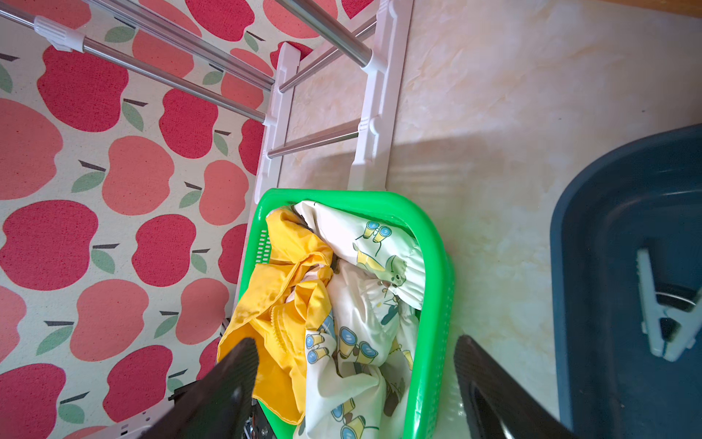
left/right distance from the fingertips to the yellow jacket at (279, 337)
It comes to 80mm left.
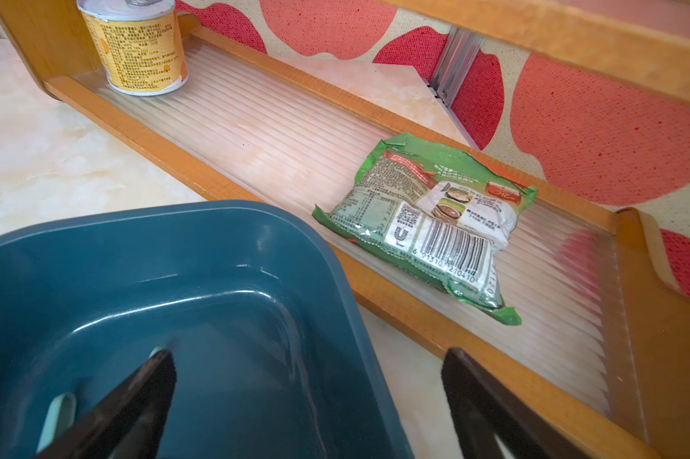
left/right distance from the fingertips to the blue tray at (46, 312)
It comes to 125mm left.
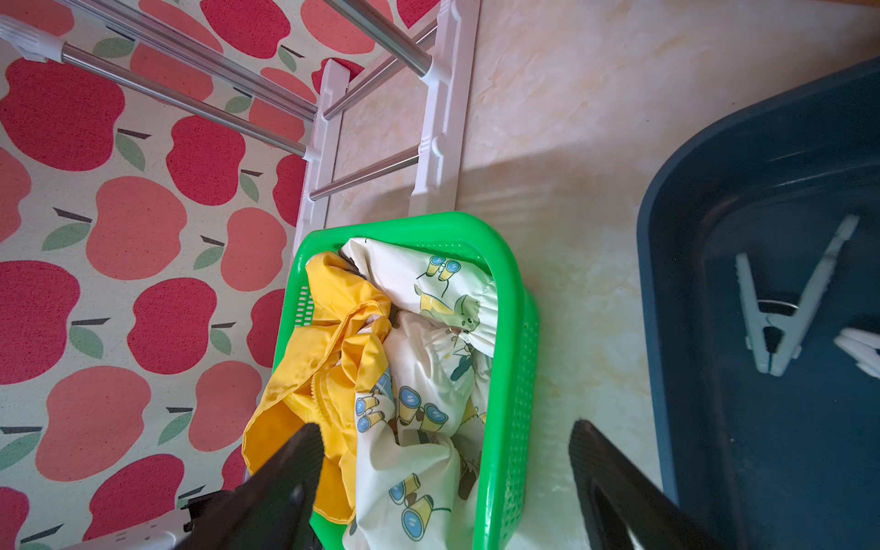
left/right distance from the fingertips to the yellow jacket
It comes to 97mm left.
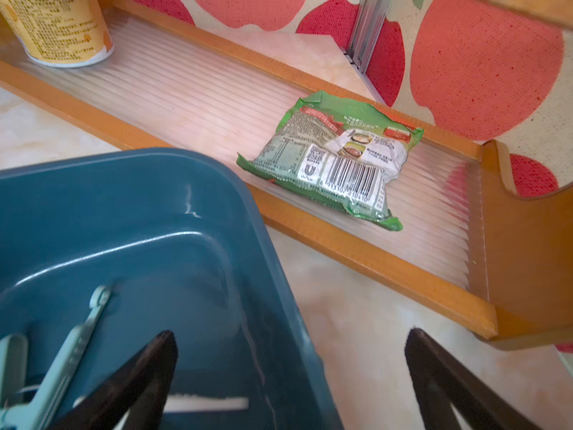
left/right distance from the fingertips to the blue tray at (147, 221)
It comes to 95mm left.
